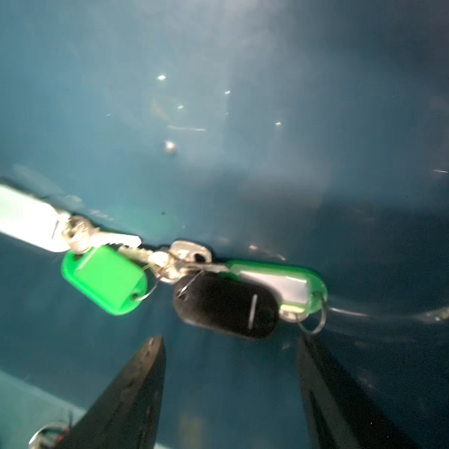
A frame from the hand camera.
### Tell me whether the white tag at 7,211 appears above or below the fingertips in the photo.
above

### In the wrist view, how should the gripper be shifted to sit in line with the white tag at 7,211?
0.124 meters left, 0.029 meters up

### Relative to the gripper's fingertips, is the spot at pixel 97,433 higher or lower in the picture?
lower

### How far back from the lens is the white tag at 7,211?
about 0.137 meters

